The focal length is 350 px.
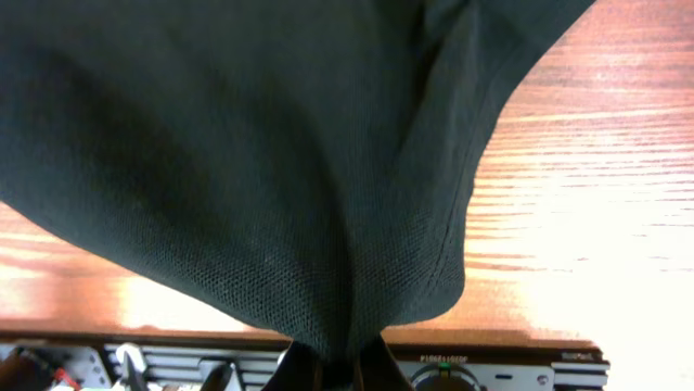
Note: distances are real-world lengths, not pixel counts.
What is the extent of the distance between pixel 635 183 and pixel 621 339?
0.157 meters

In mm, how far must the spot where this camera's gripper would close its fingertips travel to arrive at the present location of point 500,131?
238

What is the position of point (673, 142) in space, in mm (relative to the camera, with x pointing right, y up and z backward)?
(248, 39, -262)

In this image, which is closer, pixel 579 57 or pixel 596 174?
pixel 579 57

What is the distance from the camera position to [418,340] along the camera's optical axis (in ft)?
1.194

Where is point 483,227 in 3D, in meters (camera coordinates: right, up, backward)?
(0.123, -0.029, -0.309)

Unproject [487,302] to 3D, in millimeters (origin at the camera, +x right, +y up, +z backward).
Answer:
(138, -104, -336)

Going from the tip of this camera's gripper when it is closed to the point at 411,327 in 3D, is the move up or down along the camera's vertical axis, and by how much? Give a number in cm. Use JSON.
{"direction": "down", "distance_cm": 10.1}

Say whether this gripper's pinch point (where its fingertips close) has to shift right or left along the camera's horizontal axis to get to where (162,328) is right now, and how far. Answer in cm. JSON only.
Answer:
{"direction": "left", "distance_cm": 21.7}

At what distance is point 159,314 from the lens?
0.408 m

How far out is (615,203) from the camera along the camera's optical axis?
285 millimetres

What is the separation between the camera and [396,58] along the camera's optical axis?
252 mm

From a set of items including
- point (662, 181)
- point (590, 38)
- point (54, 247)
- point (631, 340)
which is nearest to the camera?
point (590, 38)

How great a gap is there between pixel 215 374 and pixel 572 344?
375mm

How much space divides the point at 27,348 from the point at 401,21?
1.845 feet

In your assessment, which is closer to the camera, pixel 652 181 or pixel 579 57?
pixel 579 57

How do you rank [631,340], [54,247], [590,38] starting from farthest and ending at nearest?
1. [54,247]
2. [631,340]
3. [590,38]

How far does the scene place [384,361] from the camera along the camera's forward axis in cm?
6.4

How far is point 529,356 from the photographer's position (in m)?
0.335

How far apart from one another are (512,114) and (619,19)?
8.9 centimetres

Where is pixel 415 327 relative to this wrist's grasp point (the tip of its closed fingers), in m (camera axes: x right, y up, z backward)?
(0.074, -0.101, -0.264)

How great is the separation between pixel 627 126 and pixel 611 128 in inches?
0.43

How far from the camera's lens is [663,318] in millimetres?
314

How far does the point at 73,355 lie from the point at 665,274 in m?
0.625

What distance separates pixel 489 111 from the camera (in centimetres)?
26.0

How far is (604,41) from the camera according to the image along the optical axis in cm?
24.6

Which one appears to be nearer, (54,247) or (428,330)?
(428,330)
